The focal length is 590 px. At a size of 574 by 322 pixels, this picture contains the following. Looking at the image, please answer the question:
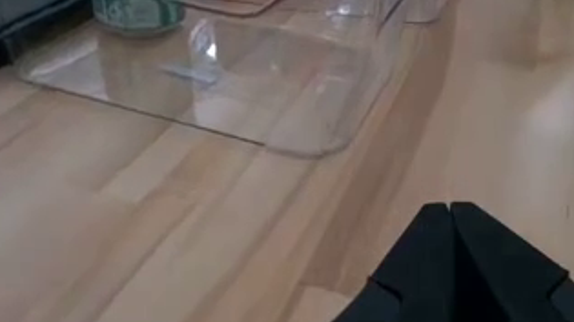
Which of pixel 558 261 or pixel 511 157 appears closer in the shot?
pixel 558 261

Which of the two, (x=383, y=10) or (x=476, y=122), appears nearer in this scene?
(x=383, y=10)

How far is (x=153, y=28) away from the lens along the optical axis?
0.376m

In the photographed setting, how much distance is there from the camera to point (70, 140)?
1.171 feet

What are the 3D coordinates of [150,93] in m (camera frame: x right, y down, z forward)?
(-0.086, -0.044, 0.397)

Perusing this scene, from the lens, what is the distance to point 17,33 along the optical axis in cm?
41.9

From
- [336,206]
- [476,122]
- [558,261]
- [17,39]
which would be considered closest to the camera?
[558,261]

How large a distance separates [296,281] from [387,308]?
0.209 meters

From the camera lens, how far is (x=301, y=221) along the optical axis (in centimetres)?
30.3

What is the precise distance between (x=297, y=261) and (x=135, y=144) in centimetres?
12.9

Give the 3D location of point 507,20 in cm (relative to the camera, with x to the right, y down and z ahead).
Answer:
(20.7, -13.2, 52.7)

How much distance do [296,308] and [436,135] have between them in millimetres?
160

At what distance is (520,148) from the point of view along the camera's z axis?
0.356 m

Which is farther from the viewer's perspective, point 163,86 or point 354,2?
point 163,86

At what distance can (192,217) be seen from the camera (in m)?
0.306

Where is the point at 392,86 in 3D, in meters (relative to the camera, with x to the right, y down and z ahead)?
(0.076, -0.054, 0.418)

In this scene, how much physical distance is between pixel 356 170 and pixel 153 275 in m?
0.123

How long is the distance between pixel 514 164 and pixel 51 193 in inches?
10.06

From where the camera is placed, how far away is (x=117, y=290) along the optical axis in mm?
269

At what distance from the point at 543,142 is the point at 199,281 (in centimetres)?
23.1

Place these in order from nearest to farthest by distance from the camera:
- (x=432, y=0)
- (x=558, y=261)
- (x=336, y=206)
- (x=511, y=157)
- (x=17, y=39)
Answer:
(x=558, y=261) → (x=336, y=206) → (x=511, y=157) → (x=17, y=39) → (x=432, y=0)

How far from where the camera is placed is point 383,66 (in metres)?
0.440

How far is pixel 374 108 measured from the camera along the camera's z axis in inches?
15.40
